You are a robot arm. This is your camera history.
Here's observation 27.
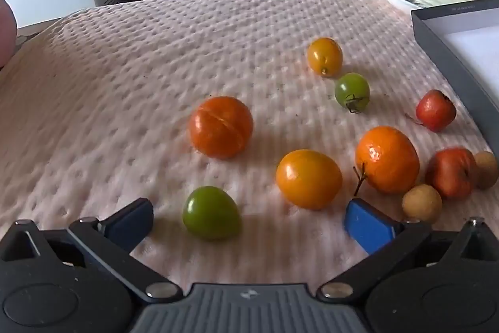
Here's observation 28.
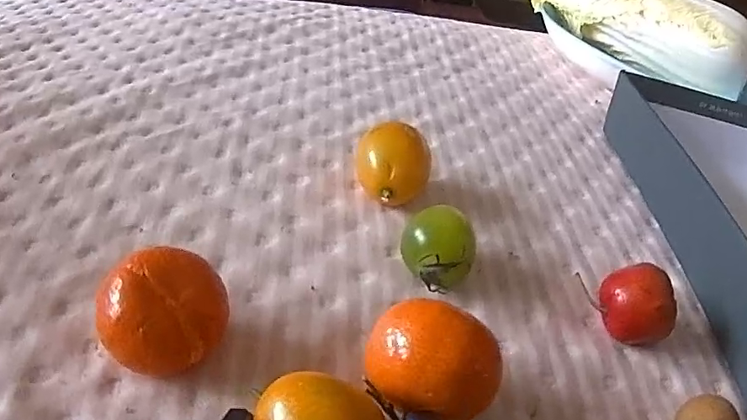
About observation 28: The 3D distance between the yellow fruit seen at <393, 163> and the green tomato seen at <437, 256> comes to 5.3 centimeters.
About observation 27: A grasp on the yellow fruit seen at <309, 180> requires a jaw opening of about 3.5 centimeters.
